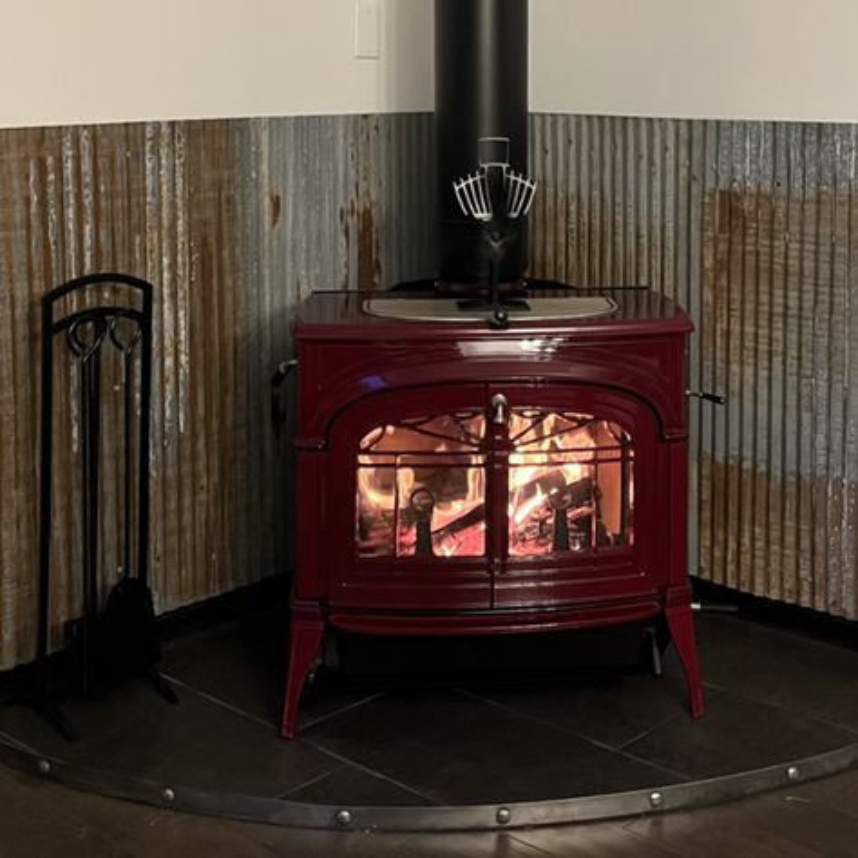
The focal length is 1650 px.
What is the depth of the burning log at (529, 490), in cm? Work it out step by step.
Endpoints: (435, 531), (593, 495)
Real size ~ 26.5 cm
Size in pixels = sqrt((593 - 435)**2 + (531 - 495)**2) = 162 px
Depth = focal length * real size / size in pixels = 1650 * 26.5 / 162 = 269.9 cm
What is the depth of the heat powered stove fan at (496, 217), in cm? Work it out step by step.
Endpoints: (494, 136), (494, 326)
Real size ~ 33.9 cm
Size in pixels = 326 - 136 = 190 px
Depth = focal length * real size / size in pixels = 1650 * 33.9 / 190 = 294.4 cm
